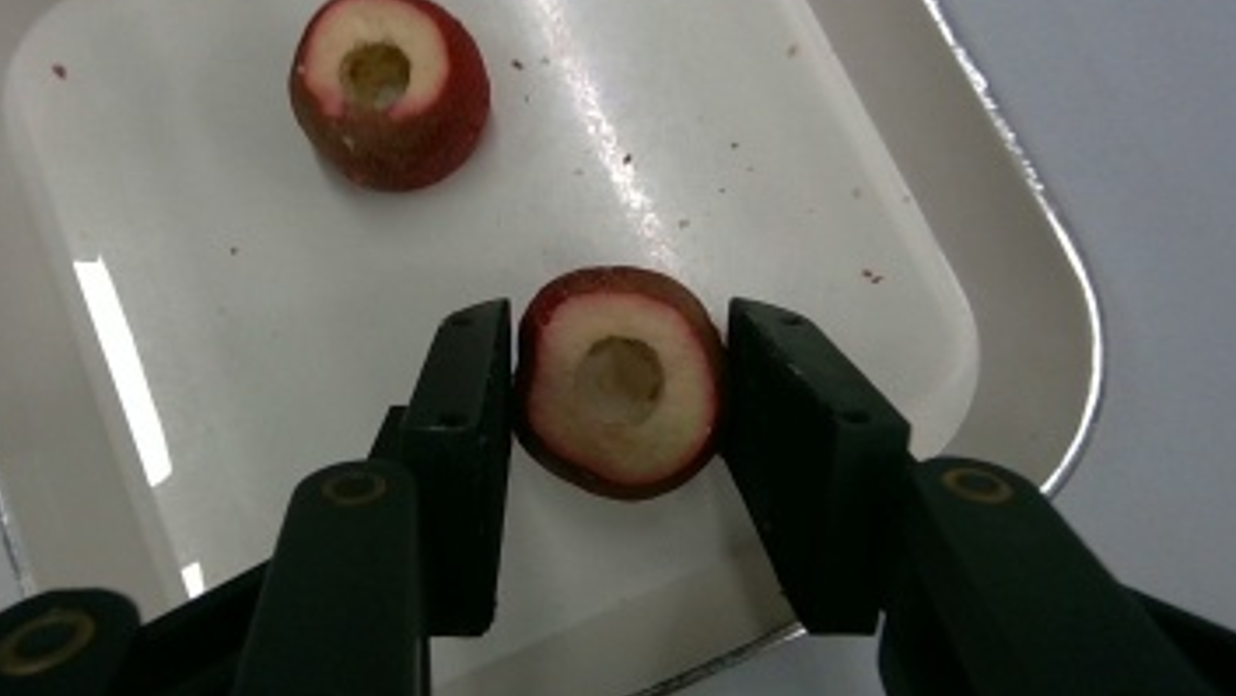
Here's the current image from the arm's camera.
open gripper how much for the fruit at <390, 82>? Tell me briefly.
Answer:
About 1.2 inches, judging by the image.
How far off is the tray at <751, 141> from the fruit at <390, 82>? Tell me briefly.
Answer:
Straight line: 2.2 inches.
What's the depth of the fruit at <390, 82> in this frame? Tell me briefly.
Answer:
4.4 inches from the camera.
